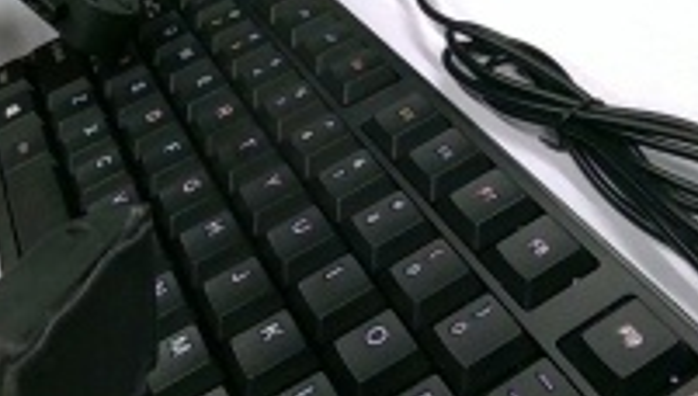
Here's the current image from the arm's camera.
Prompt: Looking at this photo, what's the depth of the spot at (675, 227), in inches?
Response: 6.9 inches.

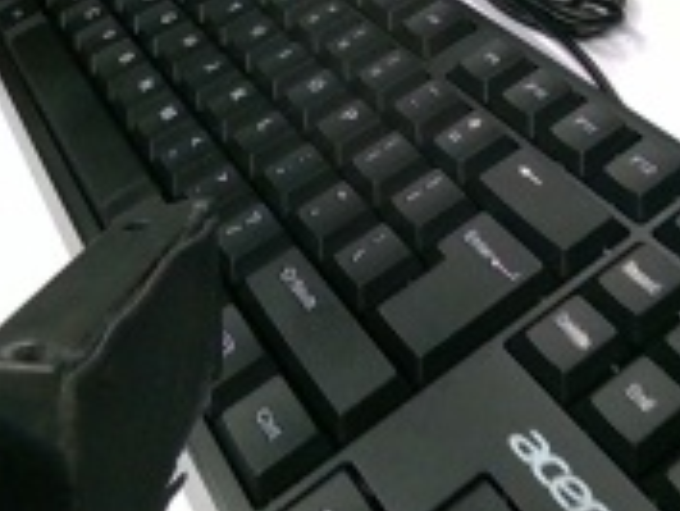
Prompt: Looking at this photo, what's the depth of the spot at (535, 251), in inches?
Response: 7.2 inches.

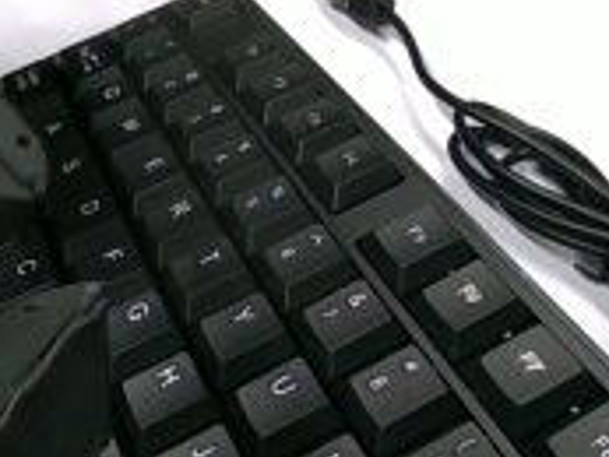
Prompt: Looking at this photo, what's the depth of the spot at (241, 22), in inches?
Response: 9.3 inches.

